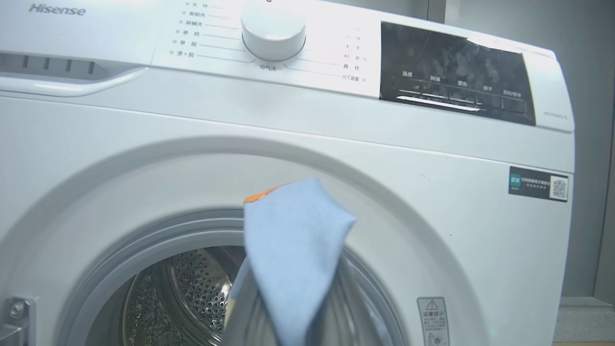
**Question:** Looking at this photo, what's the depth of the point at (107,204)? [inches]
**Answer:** 7.3 in

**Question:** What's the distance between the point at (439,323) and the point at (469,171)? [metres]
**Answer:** 0.142 m

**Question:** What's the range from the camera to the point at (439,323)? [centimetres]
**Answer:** 21.2 cm

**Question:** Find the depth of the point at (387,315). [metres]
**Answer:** 0.205 m

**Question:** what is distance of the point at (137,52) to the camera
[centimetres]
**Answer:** 18.7 cm

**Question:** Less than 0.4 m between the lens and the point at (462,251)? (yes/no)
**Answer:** Yes

